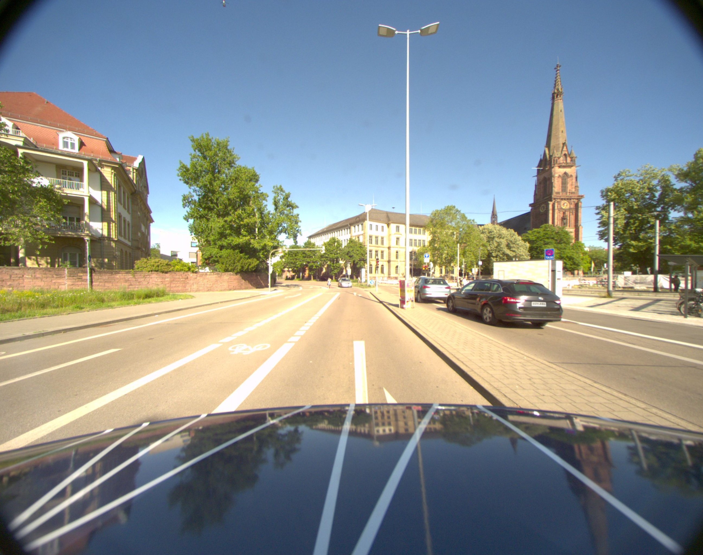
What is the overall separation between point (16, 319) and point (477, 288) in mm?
17237

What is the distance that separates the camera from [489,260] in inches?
2732

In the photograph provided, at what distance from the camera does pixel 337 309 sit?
13.2 m

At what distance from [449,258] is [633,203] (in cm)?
3787

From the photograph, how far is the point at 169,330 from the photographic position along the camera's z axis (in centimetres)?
871

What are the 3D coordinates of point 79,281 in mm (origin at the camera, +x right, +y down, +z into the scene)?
(-21868, 65, 19740)

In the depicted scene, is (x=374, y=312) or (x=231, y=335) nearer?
(x=231, y=335)

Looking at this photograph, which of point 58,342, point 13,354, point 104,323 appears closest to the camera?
point 13,354

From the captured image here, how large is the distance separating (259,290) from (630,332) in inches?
1320

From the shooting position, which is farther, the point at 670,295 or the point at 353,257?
the point at 353,257

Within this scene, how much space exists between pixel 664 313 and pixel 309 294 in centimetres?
2363

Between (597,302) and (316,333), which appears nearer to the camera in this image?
(316,333)

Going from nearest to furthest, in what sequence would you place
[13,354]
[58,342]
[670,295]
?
[13,354], [58,342], [670,295]

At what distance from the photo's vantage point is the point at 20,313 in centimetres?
1047

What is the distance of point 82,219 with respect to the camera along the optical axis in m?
28.5

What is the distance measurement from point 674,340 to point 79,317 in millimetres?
20876

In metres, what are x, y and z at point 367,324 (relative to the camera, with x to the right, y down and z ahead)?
(0.53, 1.58, 8.86)

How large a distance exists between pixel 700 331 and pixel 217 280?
33799mm

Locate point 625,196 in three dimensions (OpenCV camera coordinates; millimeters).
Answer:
(50114, -15424, 45421)

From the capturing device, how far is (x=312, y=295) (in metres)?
24.0

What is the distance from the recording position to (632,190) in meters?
41.1

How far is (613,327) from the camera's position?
27.9ft

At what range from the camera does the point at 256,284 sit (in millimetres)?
35446
